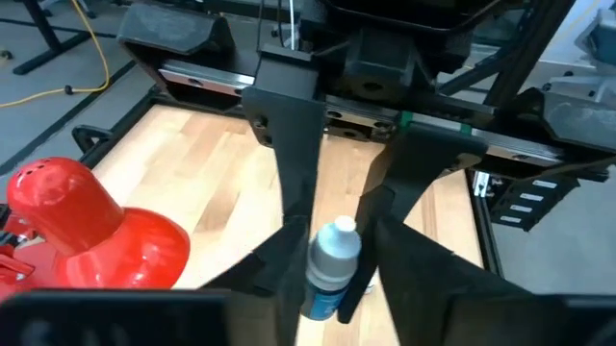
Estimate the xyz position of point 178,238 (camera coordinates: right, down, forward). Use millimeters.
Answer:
(-131, 62, 307)

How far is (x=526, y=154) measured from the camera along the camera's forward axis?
12.6cm

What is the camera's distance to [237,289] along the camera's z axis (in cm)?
5.8

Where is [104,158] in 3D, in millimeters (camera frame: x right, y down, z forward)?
(-409, -37, 610)

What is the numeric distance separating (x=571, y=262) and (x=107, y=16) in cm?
434.1

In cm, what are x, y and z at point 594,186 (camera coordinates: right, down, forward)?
(172.6, 6.3, 187.7)

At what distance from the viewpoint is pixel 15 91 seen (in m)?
2.228

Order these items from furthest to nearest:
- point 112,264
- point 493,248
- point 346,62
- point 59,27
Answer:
point 59,27, point 493,248, point 112,264, point 346,62

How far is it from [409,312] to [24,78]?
10.708 ft

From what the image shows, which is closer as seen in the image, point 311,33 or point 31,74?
point 311,33

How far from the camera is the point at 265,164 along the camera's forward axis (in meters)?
0.631

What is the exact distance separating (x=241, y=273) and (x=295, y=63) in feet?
0.277

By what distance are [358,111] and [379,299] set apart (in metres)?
0.390

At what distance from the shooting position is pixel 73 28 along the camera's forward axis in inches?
116.67

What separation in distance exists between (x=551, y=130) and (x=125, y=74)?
2981 millimetres

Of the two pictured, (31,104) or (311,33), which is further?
(31,104)

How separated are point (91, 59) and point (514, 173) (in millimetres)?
3311

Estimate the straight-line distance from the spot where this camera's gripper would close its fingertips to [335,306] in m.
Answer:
0.032

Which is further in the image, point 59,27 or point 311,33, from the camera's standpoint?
point 59,27

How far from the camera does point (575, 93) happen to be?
2.876 m

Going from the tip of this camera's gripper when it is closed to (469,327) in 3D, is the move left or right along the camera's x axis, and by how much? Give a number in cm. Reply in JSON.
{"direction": "right", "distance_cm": 1.7}

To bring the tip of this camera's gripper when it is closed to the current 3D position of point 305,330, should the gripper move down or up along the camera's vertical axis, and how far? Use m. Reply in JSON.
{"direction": "down", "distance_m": 0.188}

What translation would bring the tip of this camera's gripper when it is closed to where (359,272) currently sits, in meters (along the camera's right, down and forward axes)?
(0.008, 0.018, 0.010)

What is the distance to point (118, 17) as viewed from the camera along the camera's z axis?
10.573 feet

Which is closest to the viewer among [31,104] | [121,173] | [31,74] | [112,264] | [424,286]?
[424,286]

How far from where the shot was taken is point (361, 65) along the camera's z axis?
11.3cm

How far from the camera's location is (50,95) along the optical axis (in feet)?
7.314
